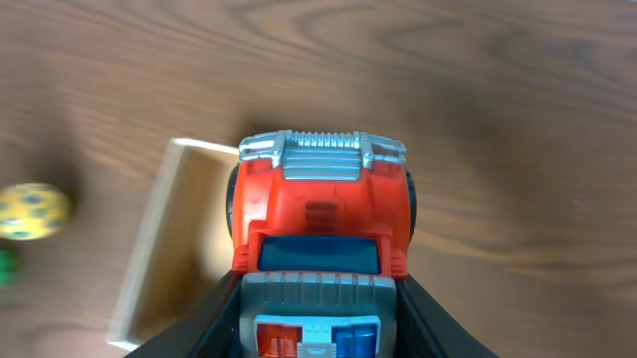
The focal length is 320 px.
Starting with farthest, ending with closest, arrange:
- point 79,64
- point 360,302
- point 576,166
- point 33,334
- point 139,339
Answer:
point 79,64 > point 33,334 > point 576,166 > point 139,339 > point 360,302

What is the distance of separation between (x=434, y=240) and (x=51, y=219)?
435 mm

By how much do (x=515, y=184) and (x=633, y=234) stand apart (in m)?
0.12

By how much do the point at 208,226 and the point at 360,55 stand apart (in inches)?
10.87

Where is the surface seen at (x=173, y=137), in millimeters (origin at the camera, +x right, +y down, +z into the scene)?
(-179, -50, 406)

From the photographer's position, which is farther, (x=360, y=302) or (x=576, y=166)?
(x=576, y=166)

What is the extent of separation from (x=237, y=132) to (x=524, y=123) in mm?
338

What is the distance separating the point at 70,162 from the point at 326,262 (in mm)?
464

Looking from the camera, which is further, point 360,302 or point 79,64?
point 79,64

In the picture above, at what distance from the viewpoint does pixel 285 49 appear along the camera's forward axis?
0.41m

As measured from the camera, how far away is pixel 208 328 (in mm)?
64

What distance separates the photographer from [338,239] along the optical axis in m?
0.09

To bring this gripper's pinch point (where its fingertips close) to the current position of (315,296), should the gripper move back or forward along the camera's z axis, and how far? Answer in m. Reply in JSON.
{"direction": "back", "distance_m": 0.019}

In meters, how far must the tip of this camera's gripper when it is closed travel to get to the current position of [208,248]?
0.31

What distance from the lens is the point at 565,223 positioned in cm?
34.6

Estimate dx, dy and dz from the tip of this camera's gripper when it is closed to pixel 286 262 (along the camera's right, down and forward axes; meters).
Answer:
(-0.007, -0.013, -0.012)

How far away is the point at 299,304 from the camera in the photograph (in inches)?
2.98

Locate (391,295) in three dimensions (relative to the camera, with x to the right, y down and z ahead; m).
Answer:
(0.018, 0.029, 0.078)

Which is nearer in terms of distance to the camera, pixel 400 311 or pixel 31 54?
pixel 400 311

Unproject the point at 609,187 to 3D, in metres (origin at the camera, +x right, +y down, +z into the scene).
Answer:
(0.320, 0.011, 0.348)

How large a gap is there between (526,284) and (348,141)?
0.34 meters

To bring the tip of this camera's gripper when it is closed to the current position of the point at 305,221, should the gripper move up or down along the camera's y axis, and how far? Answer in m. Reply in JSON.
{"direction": "up", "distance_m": 0.023}

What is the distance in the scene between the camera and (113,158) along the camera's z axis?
410 mm

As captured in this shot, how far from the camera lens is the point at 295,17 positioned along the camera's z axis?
41.8 cm

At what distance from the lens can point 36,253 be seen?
0.40 meters

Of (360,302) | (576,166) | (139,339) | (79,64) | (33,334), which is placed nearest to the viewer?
(360,302)

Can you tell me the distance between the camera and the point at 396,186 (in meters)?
0.10
